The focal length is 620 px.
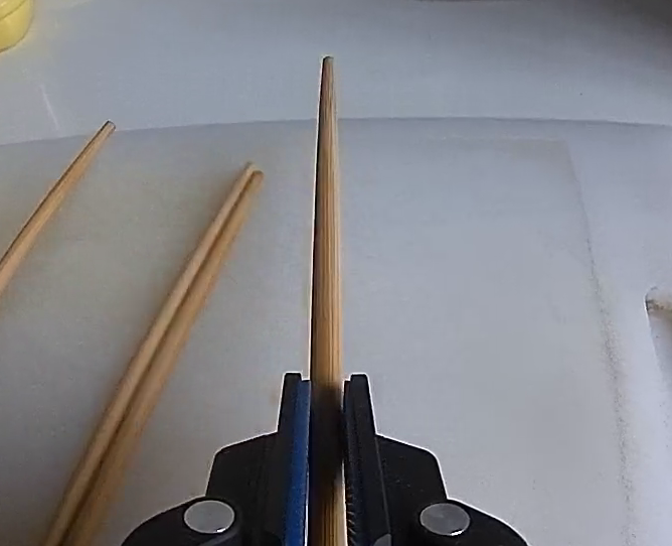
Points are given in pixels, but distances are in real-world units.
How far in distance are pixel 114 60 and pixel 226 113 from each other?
112 millimetres

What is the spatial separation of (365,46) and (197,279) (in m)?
0.174

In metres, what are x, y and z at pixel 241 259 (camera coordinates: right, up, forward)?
(-0.032, 0.005, 0.213)

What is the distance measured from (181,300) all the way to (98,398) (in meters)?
0.043

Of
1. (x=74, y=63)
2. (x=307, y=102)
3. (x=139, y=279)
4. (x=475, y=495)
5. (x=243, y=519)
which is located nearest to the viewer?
(x=243, y=519)

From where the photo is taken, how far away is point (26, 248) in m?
0.223

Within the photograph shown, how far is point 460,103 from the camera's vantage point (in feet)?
0.895

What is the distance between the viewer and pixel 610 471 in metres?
0.151

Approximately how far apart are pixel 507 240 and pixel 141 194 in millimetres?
144

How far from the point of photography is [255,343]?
0.191 metres

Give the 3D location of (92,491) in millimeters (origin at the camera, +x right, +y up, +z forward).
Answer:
(-70, -64, 163)

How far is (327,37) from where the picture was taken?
0.325m

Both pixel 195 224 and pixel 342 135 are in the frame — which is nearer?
pixel 195 224

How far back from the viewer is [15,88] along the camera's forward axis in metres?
0.347

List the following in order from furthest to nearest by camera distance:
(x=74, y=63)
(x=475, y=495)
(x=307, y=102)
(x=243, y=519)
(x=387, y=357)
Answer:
(x=74, y=63)
(x=307, y=102)
(x=387, y=357)
(x=475, y=495)
(x=243, y=519)

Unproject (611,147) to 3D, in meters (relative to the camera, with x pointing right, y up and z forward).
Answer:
(0.111, 0.050, 0.229)

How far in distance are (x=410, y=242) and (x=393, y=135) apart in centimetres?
5.8

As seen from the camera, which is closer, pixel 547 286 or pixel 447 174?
pixel 547 286

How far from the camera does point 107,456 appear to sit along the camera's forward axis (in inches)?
6.68

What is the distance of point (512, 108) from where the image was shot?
10.51 inches

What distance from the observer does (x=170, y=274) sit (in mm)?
213

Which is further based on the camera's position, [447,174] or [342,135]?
[342,135]

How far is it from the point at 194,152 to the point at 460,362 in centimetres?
14.5
